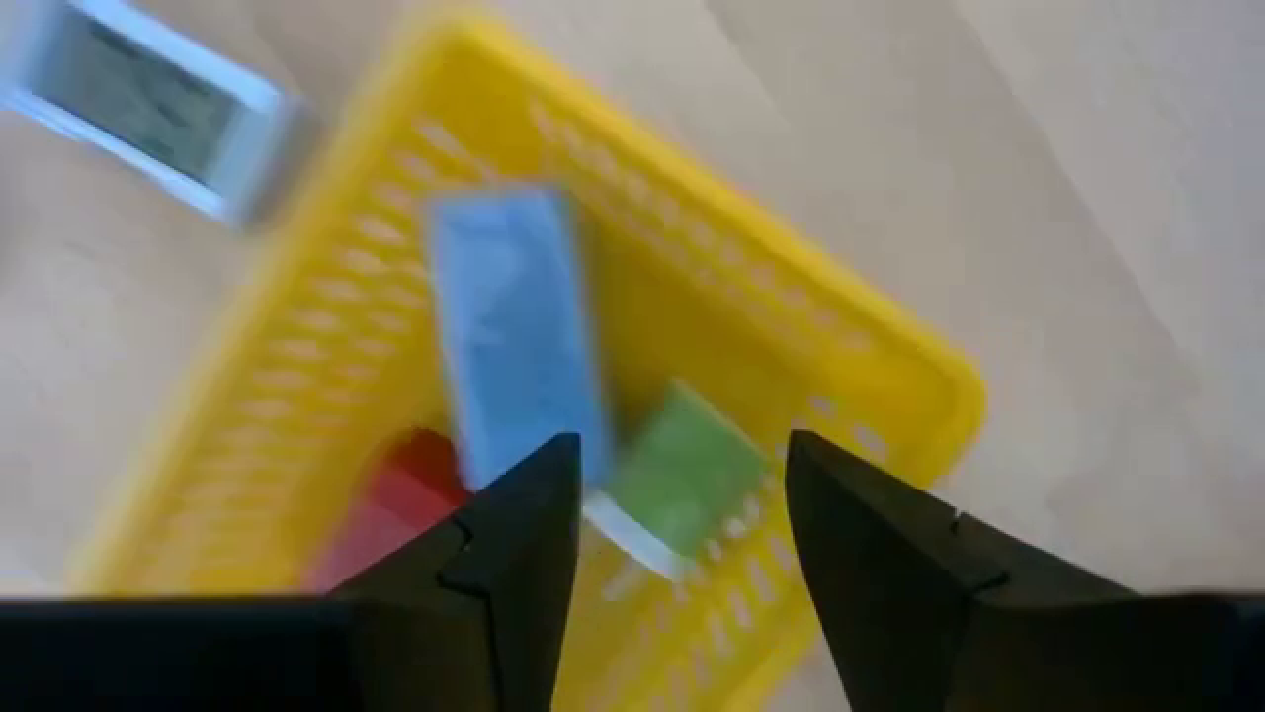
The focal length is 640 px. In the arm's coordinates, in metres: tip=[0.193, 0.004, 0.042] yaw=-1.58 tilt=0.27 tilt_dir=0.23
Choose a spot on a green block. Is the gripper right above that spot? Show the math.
Green block: at (682, 471)
Spot straight below the gripper: (688, 432)
Gap right in the picture ≈ -0.001 m
Gap up in the picture ≈ -0.008 m
Picture right, in the arm's axes = (cos(yaw), sin(yaw)) = (cos(-1.58), sin(-1.58)) = (-0.009, -1.000)
Picture up, in the arm's axes = (-sin(yaw), cos(yaw)) = (1.000, -0.009)
Move = gap right * picture right + gap up * picture up = -0.001 * (-0.009, -1.000) + (-0.008) * (1.000, -0.009) = (-0.008, 0.001) m
New position = tip + move = (0.193, 0.004) + (-0.008, 0.001) = (0.185, 0.005) m
Length of the move = sqrt((-0.008)^2 + 0.001^2) = 0.008 m
Lined up (within 0.02 m)? 0.008 < 0.02, so yes
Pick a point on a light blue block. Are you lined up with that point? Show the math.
Light blue block: at (510, 327)
Spot straight below the gripper: (688, 432)
Gap right in the picture ≈ -0.032 m
Gap up in the picture ≈ 0.022 m
Picture right, in the arm's axes = (cos(yaw), sin(yaw)) = (cos(-1.58), sin(-1.58)) = (-0.009, -1.000)
Picture up, in the arm's axes = (-sin(yaw), cos(yaw)) = (1.000, -0.009)
Move = gap right * picture right + gap up * picture up = -0.032 * (-0.009, -1.000) + 0.022 * (1.000, -0.009) = (0.022, 0.032) m
New position = tip + move = (0.193, 0.004) + (0.022, 0.032) = (0.215, 0.036) m
Length of the move = sqrt(0.022^2 + 0.032^2) = 0.039 m
Lined up (within 0.02 m)? 0.039 >= 0.02, so no
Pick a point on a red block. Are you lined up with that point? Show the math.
Red block: at (400, 507)
Spot straight below the gripper: (688, 432)
Gap right in the picture ≈ -0.060 m
Gap up in the picture ≈ -0.017 m
Picture right, in the arm's axes = (cos(yaw), sin(yaw)) = (cos(-1.58), sin(-1.58)) = (-0.009, -1.000)
Picture up, in the arm's axes = (-sin(yaw), cos(yaw)) = (1.000, -0.009)
Move = gap right * picture right + gap up * picture up = -0.060 * (-0.009, -1.000) + (-0.017) * (1.000, -0.009) = (-0.016, 0.060) m
New position = tip + move = (0.193, 0.004) + (-0.016, 0.060) = (0.177, 0.064) m
Length of the move = sqrt((-0.016)^2 + 0.060^2) = 0.062 m
Lined up (within 0.02 m)? 0.062 >= 0.02, so no
